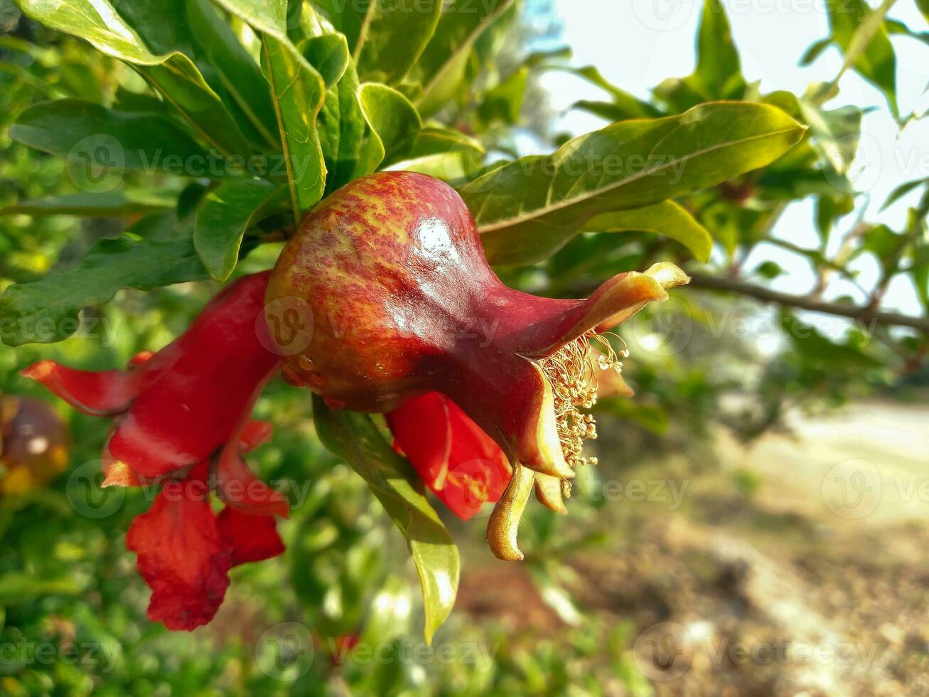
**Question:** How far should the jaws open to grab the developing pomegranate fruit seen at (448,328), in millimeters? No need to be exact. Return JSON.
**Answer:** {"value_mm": 22}

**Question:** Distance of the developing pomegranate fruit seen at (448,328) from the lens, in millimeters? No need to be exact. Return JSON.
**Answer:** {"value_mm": 106}

